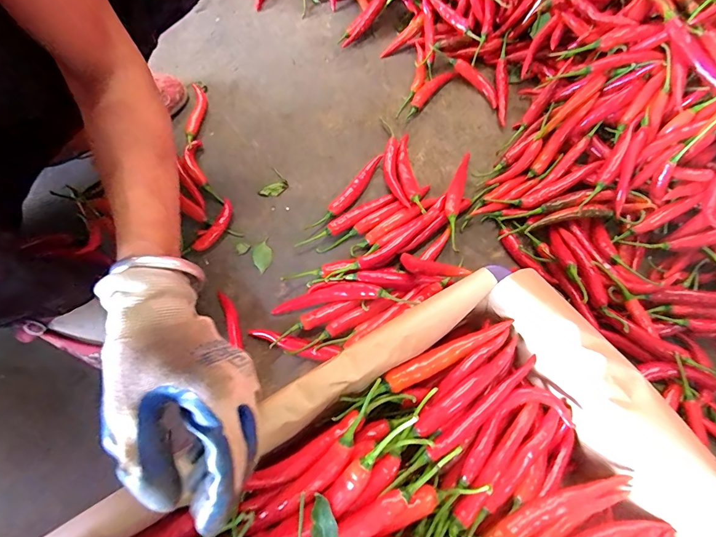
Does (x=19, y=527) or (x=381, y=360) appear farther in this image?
(x=19, y=527)

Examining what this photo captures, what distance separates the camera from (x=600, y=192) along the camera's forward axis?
17.98 inches

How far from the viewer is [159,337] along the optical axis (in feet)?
0.735

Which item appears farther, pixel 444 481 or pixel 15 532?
pixel 15 532

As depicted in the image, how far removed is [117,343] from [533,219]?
1.542ft

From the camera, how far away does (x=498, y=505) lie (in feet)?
0.991

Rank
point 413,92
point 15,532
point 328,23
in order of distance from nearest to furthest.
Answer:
point 15,532, point 413,92, point 328,23

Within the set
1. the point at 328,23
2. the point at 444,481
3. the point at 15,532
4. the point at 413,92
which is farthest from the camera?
the point at 328,23

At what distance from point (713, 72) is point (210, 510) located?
65.1 centimetres

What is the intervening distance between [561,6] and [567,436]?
23.45 inches

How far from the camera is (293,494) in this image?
0.912 feet

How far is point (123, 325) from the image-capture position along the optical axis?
0.226m

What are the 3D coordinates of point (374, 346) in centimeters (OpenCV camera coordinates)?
(1.5, 6.5, 31.0)

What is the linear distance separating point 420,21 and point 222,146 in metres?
0.399

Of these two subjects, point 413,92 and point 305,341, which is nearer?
point 305,341

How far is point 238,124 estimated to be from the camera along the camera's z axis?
584mm

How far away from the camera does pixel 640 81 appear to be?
0.473 metres

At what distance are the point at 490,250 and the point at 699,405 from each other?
0.282 metres

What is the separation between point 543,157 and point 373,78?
0.313 metres

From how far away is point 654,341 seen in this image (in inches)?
15.42

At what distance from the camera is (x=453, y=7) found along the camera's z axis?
0.632m

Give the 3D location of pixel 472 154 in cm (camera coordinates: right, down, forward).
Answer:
(17.5, -17.3, 54.9)

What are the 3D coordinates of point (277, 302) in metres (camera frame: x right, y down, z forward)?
(-0.097, 0.042, 0.461)
